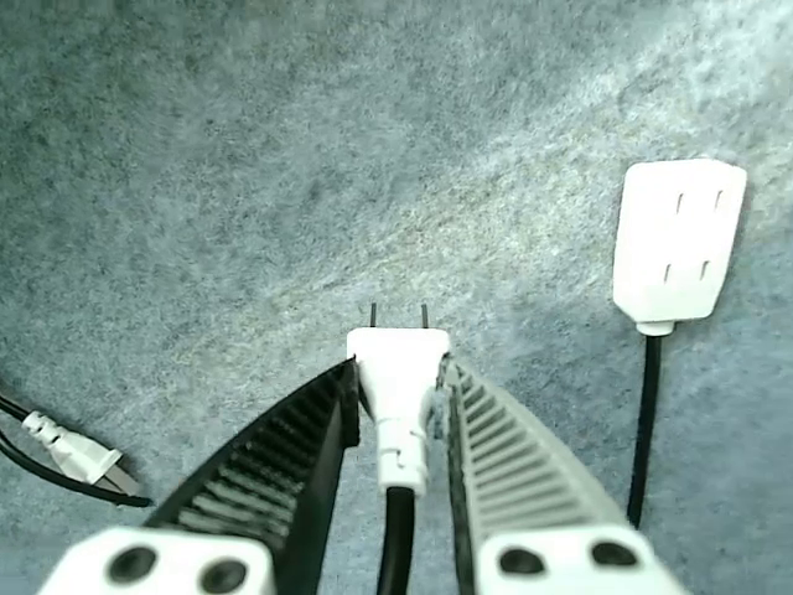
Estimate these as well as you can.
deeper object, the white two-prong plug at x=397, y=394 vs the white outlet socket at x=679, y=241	The white outlet socket.
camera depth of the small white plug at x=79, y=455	23 cm.
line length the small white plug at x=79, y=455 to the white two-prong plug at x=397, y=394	17 cm.
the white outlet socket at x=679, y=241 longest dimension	5 cm.
